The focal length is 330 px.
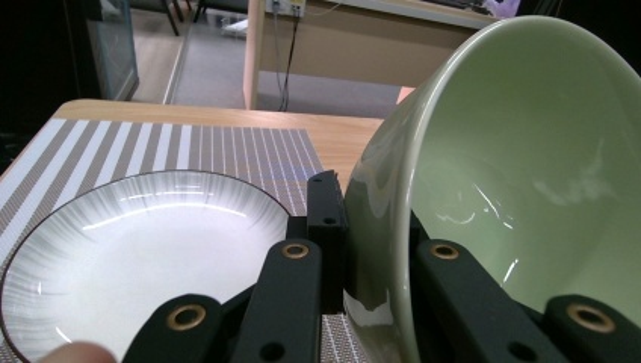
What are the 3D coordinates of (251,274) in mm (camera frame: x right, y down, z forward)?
(-51, 71, 248)

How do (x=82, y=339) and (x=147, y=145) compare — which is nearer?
(x=82, y=339)

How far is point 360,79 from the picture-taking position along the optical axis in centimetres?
171.5

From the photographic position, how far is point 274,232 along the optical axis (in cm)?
27.1

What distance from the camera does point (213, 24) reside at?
133.58 inches

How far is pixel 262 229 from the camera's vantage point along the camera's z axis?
0.277 meters

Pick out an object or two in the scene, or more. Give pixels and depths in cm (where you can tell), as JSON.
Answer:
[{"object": "plate", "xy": [129, 250], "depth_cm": 24.4}, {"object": "bowl", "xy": [514, 189]}]

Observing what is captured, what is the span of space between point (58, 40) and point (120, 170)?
1.001m

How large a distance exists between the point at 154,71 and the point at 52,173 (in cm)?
214.2

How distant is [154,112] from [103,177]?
145 millimetres

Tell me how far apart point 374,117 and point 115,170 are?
6.744 ft

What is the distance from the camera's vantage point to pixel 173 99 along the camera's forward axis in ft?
6.204

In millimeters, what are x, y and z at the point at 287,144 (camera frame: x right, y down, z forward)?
(-40, -47, 425)

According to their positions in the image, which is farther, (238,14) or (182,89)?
(238,14)

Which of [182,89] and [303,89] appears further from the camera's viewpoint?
[303,89]

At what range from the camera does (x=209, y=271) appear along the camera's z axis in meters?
0.244

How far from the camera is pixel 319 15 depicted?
1.470 metres

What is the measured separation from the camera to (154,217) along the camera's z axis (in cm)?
27.0
